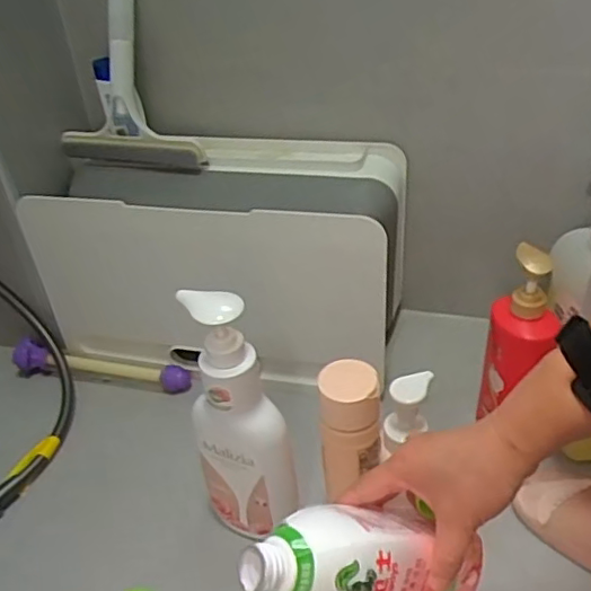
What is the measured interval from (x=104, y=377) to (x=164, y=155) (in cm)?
33.7

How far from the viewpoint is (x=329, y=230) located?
0.74 m

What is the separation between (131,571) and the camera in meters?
0.75

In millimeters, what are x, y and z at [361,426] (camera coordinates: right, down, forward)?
(59, 119, 583)

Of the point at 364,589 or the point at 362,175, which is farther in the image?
the point at 362,175

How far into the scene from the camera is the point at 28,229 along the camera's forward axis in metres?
0.89

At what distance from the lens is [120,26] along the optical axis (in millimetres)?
859

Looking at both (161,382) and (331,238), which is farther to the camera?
(161,382)

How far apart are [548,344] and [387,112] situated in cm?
34.2

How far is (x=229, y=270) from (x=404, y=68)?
1.039 feet

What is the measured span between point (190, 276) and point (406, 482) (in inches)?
19.43

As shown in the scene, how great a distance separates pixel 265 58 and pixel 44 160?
1.167 feet

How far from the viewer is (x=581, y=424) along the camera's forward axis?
14.87 inches

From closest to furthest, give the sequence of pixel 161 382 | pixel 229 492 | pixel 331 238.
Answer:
pixel 229 492 → pixel 331 238 → pixel 161 382

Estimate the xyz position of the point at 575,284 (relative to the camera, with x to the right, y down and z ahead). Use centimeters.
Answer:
(30.2, -1.1, 70.4)

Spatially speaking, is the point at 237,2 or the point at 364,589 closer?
the point at 364,589

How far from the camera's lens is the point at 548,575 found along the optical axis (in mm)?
660

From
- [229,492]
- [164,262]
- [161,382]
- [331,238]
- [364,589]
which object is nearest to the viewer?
[364,589]

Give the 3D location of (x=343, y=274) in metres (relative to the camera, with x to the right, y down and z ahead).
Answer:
(0.057, -0.025, 0.784)

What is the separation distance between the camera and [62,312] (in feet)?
3.12

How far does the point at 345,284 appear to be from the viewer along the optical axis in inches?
31.16

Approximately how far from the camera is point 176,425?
0.87 metres

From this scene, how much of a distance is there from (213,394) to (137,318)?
13.84 inches
